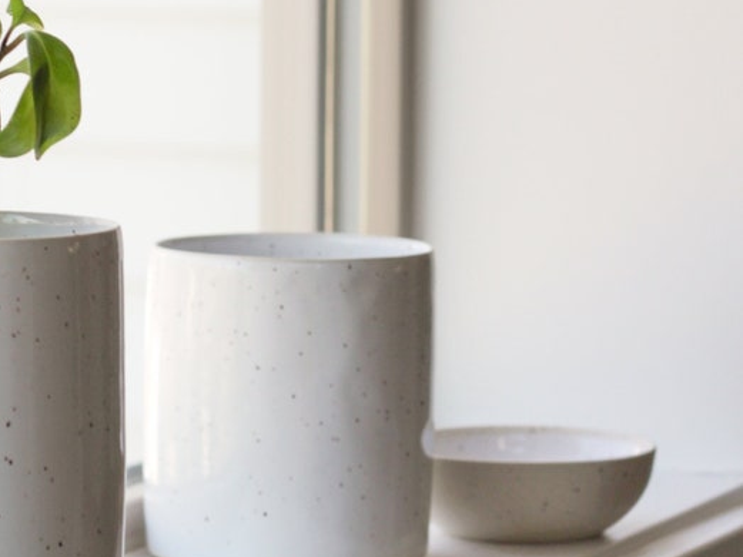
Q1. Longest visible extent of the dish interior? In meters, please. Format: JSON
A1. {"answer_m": 0.10}

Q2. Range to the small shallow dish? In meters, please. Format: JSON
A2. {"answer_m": 1.30}

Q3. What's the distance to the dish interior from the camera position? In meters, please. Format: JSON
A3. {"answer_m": 1.39}

